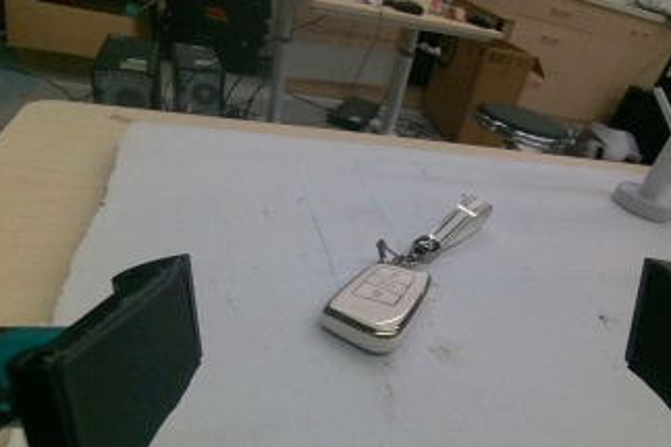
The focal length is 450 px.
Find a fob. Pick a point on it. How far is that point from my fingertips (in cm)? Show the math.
Where the fingertips would meet: pixel (406, 279), depth ~ 11.4 cm
Fob: pixel (372, 308), depth ~ 22.5 cm
Ahead = object depth - fingertip depth = 22.5 - 11.4 = 11.1 cm
Right of the fingertips ~ -0.7 cm
Down from the fingertips ~ 2.2 cm
Straight-line distance = sqrt(ahead**2 + right**2 + down**2) = sqrt(11.1**2 + (-0.7)**2 + 2.2**2) = 11.3 cm
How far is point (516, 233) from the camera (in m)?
0.361
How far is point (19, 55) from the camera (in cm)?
218.1
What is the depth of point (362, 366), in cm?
21.4
